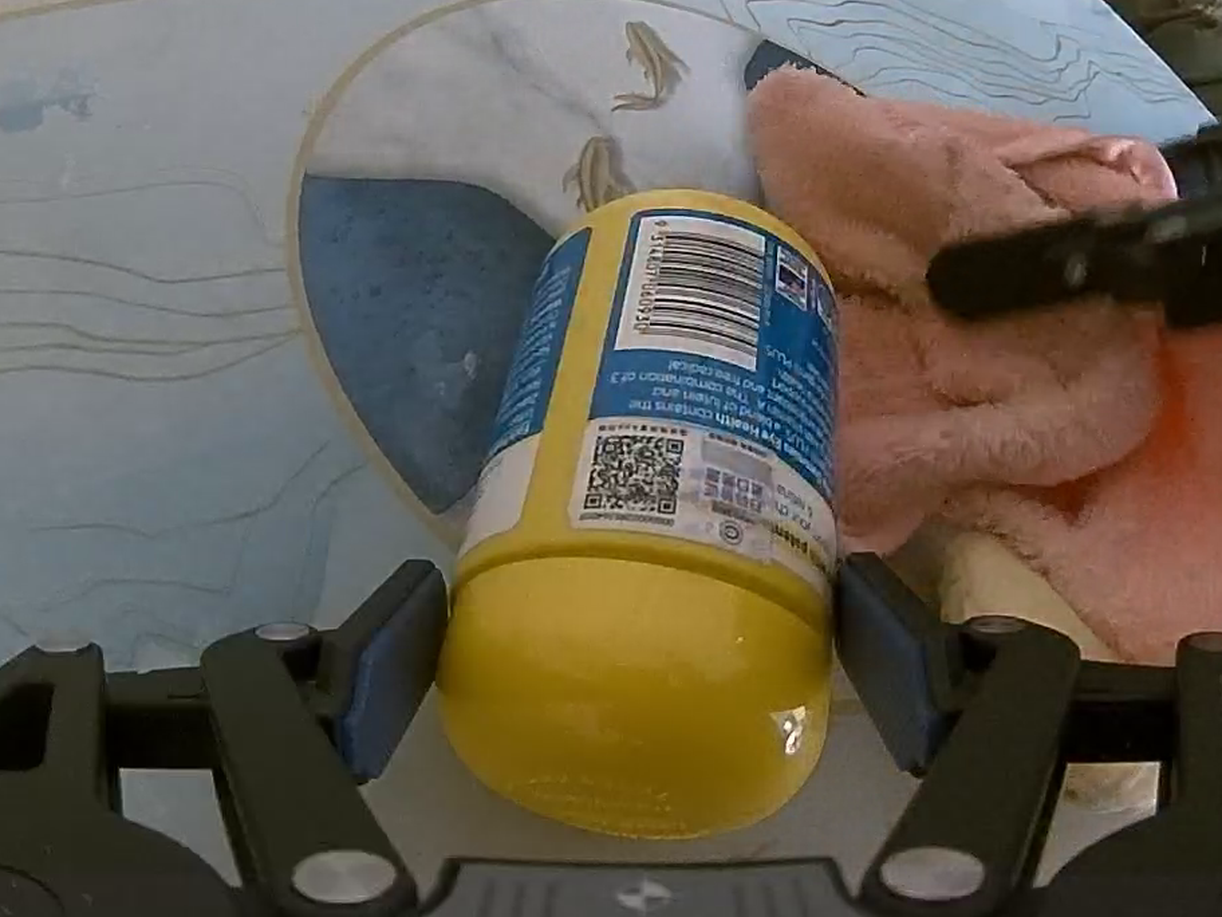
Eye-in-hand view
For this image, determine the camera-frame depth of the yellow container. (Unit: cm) 12.4
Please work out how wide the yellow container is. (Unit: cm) 5.3
